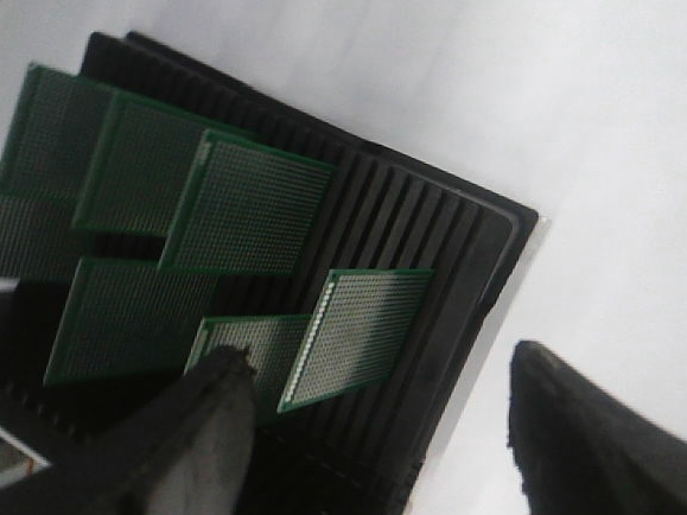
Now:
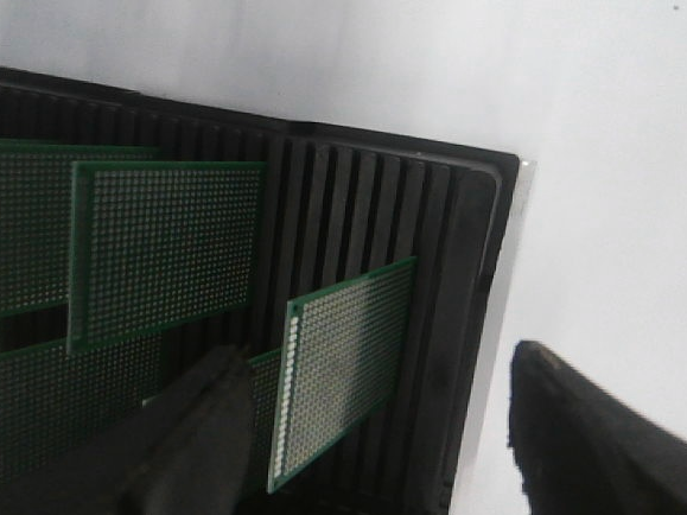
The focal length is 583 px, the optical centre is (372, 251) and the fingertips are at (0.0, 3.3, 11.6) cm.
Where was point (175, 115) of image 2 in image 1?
[277, 113]
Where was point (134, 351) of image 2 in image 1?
[199, 285]
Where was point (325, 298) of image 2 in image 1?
[357, 277]
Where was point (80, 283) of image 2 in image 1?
[182, 219]
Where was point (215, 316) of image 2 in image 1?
[264, 276]
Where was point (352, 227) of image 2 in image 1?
[390, 234]
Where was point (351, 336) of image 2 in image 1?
[368, 314]
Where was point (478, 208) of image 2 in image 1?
[494, 245]
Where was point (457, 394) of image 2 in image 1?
[440, 392]
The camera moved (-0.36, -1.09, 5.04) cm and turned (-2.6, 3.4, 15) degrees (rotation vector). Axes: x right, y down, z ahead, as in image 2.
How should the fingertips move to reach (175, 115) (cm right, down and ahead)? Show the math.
In image 1: (277, 113)
Lens distortion: small
Without the rotation = (277, 113) rotated by (2.6, -3.4, -15) degrees = (203, 118)
Disparity in x = 203 - 175 = 28 px
Pixels from centre = 203 - 372 = -169 px
Depth = (focal length × move right - pixels from centre × move ahead) / disparity = (583 × (-0.36) - (-169) × 5.04) / 28 = (-209.88 - (-851.76)) / 28 = 641.88 / 28 = 22.9 cm
Right of the camera = (x - centre x) × depth / focal length = (175 - 372) × 22.9 / 583 = -7.7 cm
Down from the camera = (y - centre y) × depth / focal length = (115 - 251) × 22.9 / 583 = -5.3 cm
From the fingertips = (right, down, depth) - fingertips = (-7.7, -5.3, 22.9) - (0.0, 3.3, 11.6) = (-7.7, -8.6, 11.3) cm
Is that point where the fingertips would close? no
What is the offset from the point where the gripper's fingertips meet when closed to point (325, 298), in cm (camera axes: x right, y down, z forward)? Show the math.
In image 1: (357, 277)
Lens distortion: small
Without the rotation = (357, 277) rotated by (2.6, -3.4, -15) degrees = (327, 258)
Disparity in y = 258 - 298 = -40 px
Pixels from centre = 258 - 251 = 7 px
Depth = (focal length × move down - pixels from centre × move ahead) / disparity = (583 × (-1.09) - 7 × 5.04) / (-40) = (-635.47 - 35.28) / (-40) = -670.75 / (-40) = 16.8 cm
Right of the camera = (x - centre x) × depth / focal length = (325 - 372) × 16.8 / 583 = -1.4 cm
Down from the camera = (y - centre y) × depth / focal length = (298 - 251) × 16.8 / 583 = 1.4 cm
From the fingertips = (right, down, depth) - fingertips = (-1.4, 1.4, 16.8) - (0.0, 3.3, 11.6) = (-1.4, -1.9, 5.2) cm
Is that point where the fingertips would close? no
